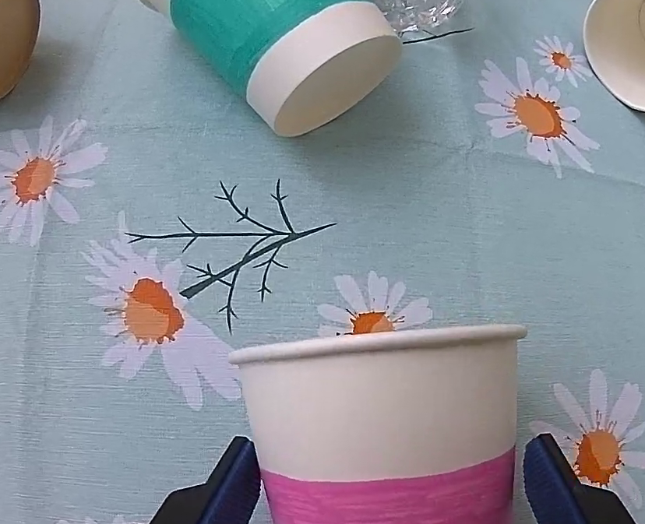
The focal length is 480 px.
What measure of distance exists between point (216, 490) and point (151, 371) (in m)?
0.067

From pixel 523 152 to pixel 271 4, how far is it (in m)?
0.125

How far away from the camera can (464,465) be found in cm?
8.3

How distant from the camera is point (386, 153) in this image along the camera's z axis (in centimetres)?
18.5

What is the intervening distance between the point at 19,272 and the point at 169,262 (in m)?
0.059

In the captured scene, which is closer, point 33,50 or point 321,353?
point 321,353

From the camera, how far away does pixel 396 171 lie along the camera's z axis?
18.3 centimetres

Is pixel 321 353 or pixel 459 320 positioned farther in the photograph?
pixel 459 320

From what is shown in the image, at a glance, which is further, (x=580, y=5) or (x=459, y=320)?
(x=580, y=5)

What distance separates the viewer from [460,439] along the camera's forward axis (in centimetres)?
8.3

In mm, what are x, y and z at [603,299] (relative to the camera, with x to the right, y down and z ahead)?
(117, 13, 178)

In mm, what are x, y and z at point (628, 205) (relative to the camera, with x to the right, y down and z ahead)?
(144, -31, 197)

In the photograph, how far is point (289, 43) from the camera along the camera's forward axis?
0.135m

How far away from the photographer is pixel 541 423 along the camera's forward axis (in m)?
0.157

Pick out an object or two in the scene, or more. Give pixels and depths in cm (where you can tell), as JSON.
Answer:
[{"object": "green-banded cup", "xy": [270, 29], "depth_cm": 13.5}, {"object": "pink band", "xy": [386, 503]}]

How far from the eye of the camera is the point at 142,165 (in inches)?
6.70

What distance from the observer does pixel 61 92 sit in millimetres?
177

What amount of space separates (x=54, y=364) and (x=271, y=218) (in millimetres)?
91
